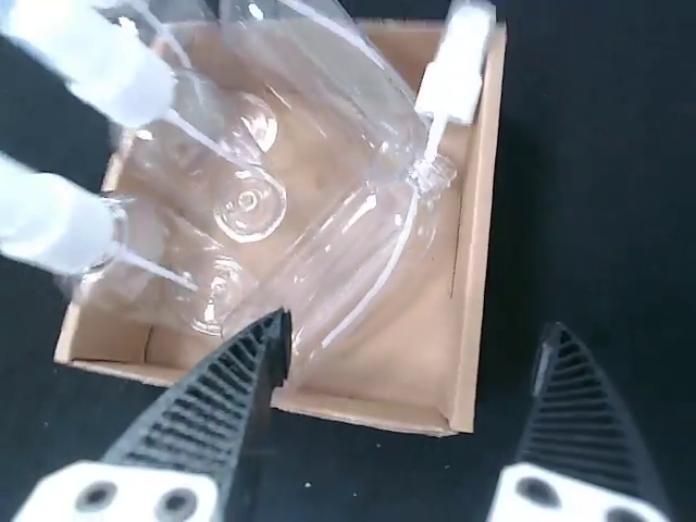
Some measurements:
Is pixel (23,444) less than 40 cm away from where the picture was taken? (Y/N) Y.
